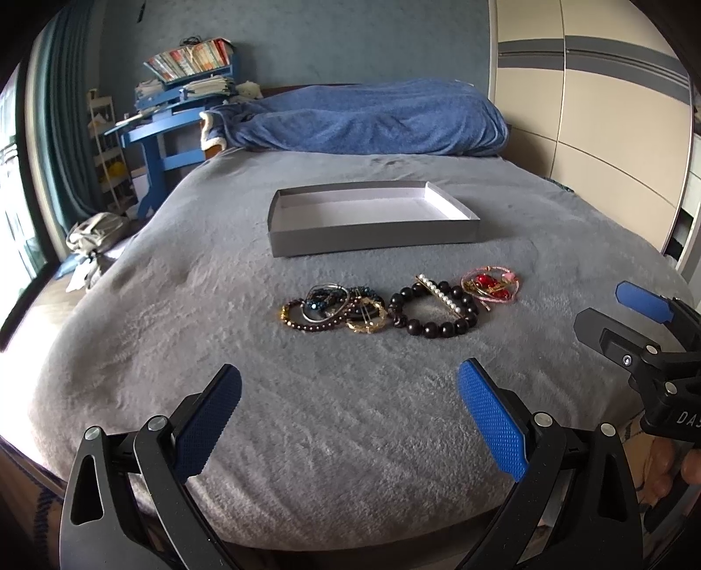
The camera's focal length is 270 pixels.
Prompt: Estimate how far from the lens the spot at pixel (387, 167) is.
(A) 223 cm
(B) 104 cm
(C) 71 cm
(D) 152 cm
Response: C

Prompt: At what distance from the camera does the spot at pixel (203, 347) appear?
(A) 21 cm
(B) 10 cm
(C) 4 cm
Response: A

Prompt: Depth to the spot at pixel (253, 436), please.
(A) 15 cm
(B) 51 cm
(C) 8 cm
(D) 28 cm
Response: A

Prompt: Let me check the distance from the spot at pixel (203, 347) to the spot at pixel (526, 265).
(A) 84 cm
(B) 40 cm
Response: B

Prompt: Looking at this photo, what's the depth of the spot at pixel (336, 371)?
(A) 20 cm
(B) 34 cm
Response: A

